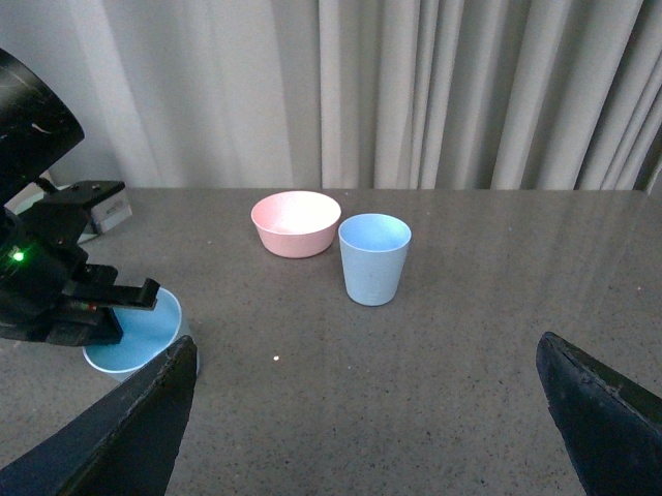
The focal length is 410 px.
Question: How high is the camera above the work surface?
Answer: It's 12.0 inches up.

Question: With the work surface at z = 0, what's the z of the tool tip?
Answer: The drop is 9.1 inches.

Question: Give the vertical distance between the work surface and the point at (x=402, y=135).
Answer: Its height is 4.2 inches.

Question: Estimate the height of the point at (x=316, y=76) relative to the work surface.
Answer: Its height is 7.6 inches.

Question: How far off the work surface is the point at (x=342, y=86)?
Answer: Its height is 7.2 inches.

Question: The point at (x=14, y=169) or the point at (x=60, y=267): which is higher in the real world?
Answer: The point at (x=14, y=169) is higher.

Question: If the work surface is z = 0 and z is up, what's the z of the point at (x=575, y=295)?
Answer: Its height is 0.0 inches.

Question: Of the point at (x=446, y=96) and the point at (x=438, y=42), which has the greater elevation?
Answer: The point at (x=438, y=42) is higher.

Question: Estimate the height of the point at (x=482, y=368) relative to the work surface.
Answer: It's 0.0 inches up.

